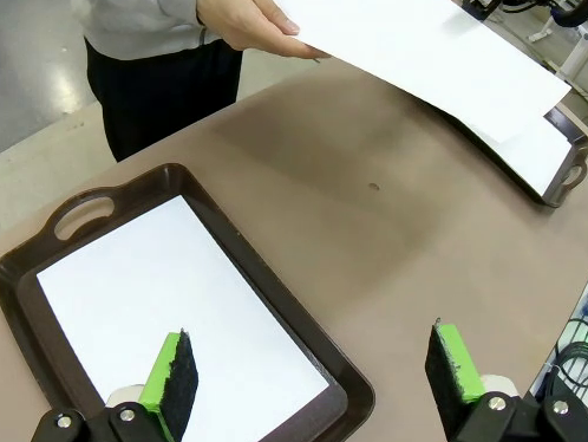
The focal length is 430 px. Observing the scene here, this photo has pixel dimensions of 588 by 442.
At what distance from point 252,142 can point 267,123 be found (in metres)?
0.045

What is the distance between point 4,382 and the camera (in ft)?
1.252

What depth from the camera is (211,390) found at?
0.422 m

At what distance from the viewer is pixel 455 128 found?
0.700m

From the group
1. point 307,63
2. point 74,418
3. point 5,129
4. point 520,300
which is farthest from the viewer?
point 307,63

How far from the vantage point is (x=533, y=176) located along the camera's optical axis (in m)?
0.671

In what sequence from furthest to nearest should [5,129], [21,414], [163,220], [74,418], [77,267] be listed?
[5,129] → [163,220] → [77,267] → [21,414] → [74,418]

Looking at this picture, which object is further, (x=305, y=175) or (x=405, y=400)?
(x=305, y=175)

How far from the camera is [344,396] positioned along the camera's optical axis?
0.441m

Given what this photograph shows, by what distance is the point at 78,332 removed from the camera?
42.4cm

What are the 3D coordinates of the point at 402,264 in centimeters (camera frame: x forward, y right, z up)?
(54.6, 14.2, -5.7)

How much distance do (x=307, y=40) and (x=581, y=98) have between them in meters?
2.990

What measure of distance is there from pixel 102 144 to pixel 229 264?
138.3 centimetres

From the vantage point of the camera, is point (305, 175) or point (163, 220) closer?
point (163, 220)

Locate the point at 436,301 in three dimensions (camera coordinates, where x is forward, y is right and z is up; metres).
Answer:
(0.527, 0.185, -0.106)

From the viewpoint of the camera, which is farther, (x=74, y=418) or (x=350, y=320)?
(x=350, y=320)

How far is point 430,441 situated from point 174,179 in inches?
17.78

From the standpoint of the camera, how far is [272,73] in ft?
6.725

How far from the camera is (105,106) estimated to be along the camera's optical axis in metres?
0.770

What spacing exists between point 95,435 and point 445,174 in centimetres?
63.7

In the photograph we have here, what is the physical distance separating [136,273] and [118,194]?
10.6 cm

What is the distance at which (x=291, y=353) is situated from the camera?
0.457 metres

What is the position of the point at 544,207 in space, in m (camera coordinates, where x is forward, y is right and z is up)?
(0.647, 0.432, 0.021)
